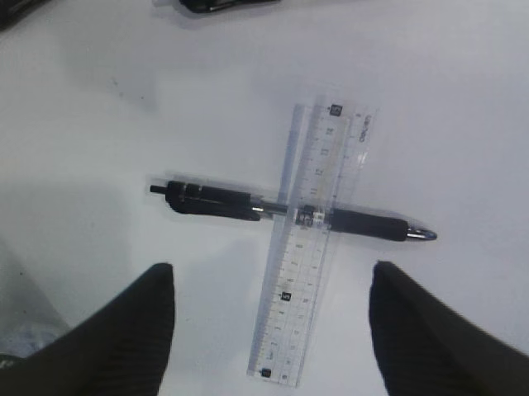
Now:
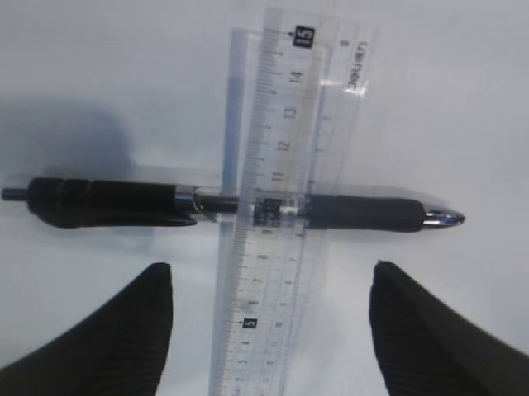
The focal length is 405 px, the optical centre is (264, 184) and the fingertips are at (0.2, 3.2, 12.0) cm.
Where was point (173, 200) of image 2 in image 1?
[249, 202]
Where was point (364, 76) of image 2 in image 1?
[369, 134]
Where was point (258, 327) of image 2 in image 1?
[291, 301]
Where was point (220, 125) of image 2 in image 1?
[282, 158]
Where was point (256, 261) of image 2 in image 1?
[294, 249]
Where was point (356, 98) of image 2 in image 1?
[364, 147]
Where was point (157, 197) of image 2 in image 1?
[239, 199]
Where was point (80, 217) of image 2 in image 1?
[193, 207]
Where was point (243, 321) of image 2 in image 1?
[281, 294]
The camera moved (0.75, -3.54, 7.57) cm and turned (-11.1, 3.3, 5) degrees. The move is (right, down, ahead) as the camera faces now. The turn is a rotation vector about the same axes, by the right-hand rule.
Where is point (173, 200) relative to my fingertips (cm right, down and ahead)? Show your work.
In image 1: (249, 202)
Lens distortion: small
Without the rotation = (249, 202) rotated by (11.1, -3.3, -5) degrees = (223, 125)
Disparity in y = 125 − 200 = -75 px
Pixels from centre = 125 − 184 = -59 px
Depth = (focal length × move down − pixels from centre × move ahead) / disparity = (405 × (-3.54) − (-59) × 7.57) / (-75) = (-1433.7 − (-446.63)) / (-75) = -987.07 / (-75) = 13.2 cm
Right of the camera = (x − centre x) × depth / focal length = (173 − 264) × 13.2 / 405 = -3.0 cm
Down from the camera = (y − centre y) × depth / focal length = (200 − 184) × 13.2 / 405 = 0.5 cm
From the fingertips = (right, down, depth) − fingertips = (-3.0, 0.5, 13.2) − (0.2, 3.2, 12.0) = (-3.2, -2.7, 1.2) cm
Between the fingers? no
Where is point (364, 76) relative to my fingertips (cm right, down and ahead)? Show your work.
In image 1: (369, 134)
Lens distortion: small
Without the rotation = (369, 134) rotated by (11.1, -3.3, -5) degrees = (340, 44)
Disparity in y = 44 − 76 = -32 px
Pixels from centre = 44 − 184 = -140 px
Depth = (focal length × move down − pixels from centre × move ahead) / disparity = (405 × (-3.54) − (-140) × 7.57) / (-32) = (-1433.7 − (-1059.8)) / (-32) = -373.9 / (-32) = 11.7 cm
Right of the camera = (x − centre x) × depth / focal length = (364 − 264) × 11.7 / 405 = 2.9 cm
Down from the camera = (y − centre y) × depth / focal length = (76 − 184) × 11.7 / 405 = -3.1 cm
From the fingertips = (right, down, depth) − fingertips = (2.9, -3.1, 11.7) − (0.2, 3.2, 12.0) = (2.7, -6.3, -0.3) cm
Between the fingers? no
